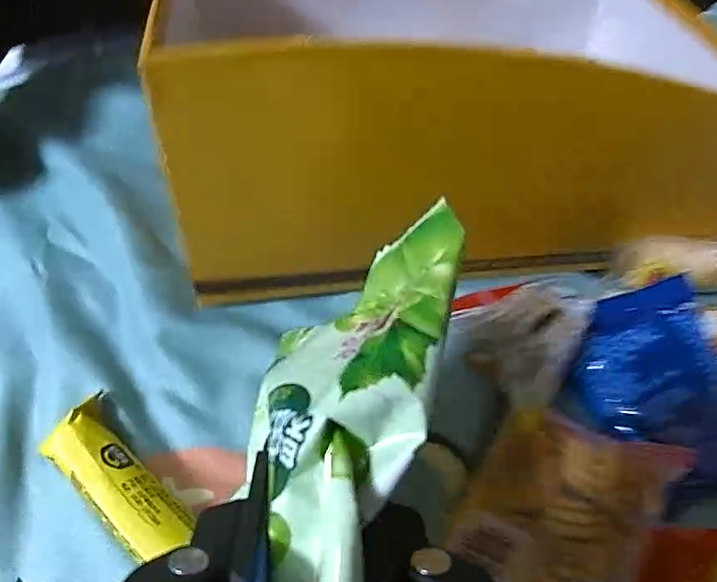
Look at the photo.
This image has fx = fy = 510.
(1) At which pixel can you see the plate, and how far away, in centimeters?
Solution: can't see any plate
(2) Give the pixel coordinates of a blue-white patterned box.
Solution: can't see any blue-white patterned box
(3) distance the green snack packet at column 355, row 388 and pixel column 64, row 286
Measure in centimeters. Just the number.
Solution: 19
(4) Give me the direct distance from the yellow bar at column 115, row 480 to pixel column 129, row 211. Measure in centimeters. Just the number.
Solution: 14
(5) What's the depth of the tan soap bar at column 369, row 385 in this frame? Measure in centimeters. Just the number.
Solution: not in the image
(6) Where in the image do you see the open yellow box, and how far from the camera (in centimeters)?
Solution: column 472, row 139, 17cm
